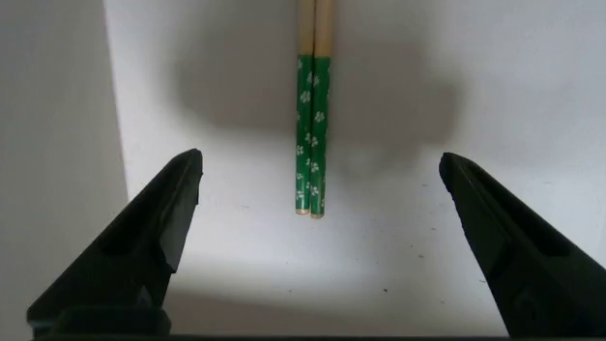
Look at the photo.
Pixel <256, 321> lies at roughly 19.5cm from the camera.
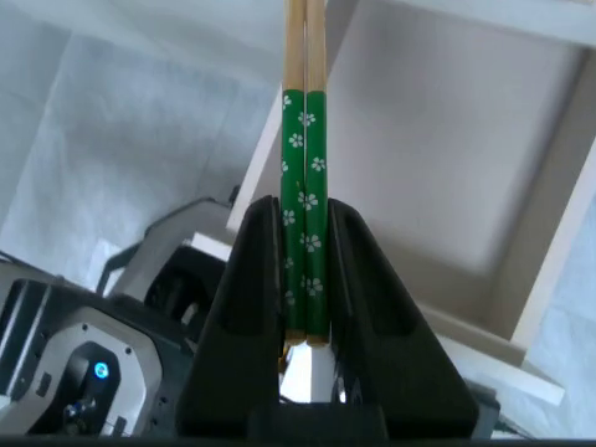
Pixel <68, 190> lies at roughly 113.6cm from the camera.
